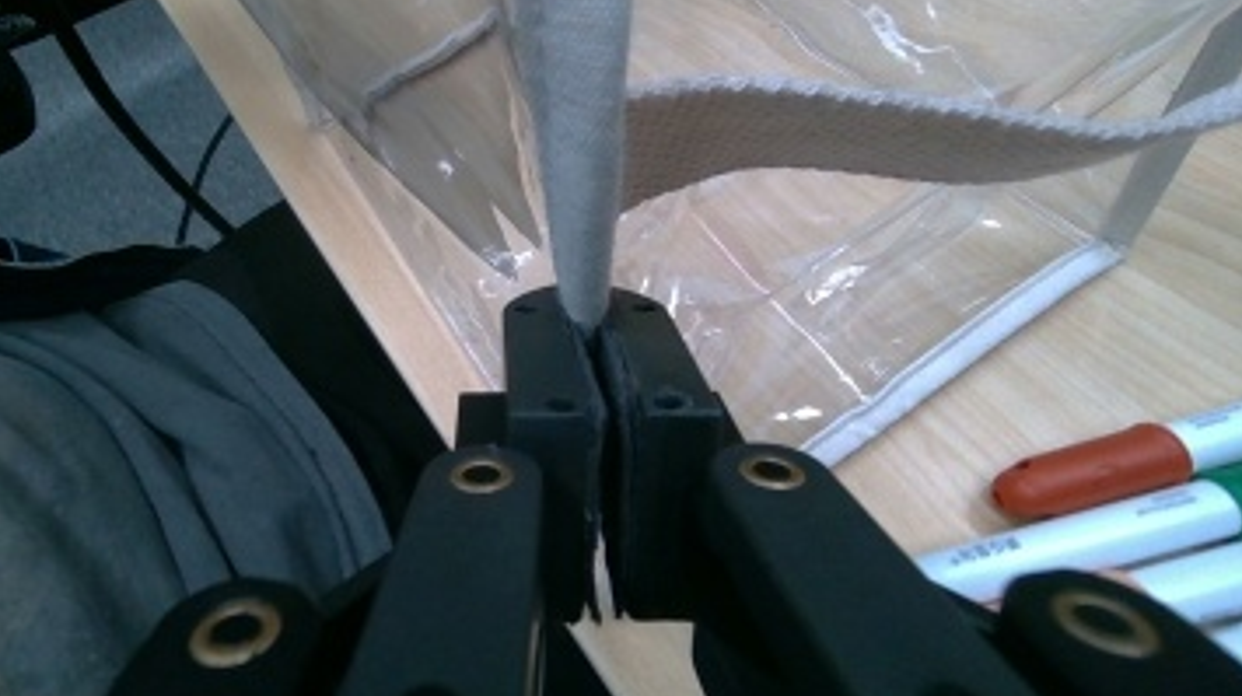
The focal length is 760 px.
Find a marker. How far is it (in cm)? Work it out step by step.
Position in the image: (1145, 459)
Edges: (1118, 430), (1136, 491)
Span in pixels = √((1136 - 1118)² + (491 - 430)²) = 64 px
Physical span ≈ 1.6 cm
Depth = focal length × physical span / span in pixels = 760 × 1.6 / 64 = 19.0 cm
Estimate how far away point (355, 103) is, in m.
0.344
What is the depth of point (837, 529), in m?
0.063
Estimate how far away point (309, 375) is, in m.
0.316
